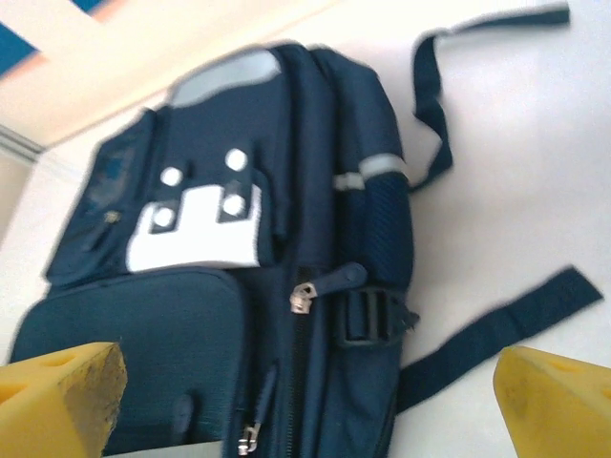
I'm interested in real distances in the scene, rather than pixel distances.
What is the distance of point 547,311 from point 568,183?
8.9 centimetres

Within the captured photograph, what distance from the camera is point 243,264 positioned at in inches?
8.88

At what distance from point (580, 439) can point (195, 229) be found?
226 millimetres

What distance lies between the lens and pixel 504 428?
0.212m

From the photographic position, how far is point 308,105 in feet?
0.879

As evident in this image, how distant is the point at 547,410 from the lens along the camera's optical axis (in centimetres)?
7.5

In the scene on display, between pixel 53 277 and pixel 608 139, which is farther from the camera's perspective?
pixel 53 277

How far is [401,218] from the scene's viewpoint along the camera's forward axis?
0.730 ft

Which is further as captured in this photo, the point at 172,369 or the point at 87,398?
the point at 172,369

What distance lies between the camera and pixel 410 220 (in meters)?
0.228

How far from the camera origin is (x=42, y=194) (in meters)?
0.682

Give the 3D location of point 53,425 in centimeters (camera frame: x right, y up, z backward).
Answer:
(-4.7, -3.7, -7.0)

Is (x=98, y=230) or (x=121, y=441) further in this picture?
(x=98, y=230)

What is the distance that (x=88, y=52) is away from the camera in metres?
0.569

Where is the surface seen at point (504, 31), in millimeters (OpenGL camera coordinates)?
(172, 169, -318)

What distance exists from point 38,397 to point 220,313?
14.3cm

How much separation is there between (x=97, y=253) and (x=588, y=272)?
338mm
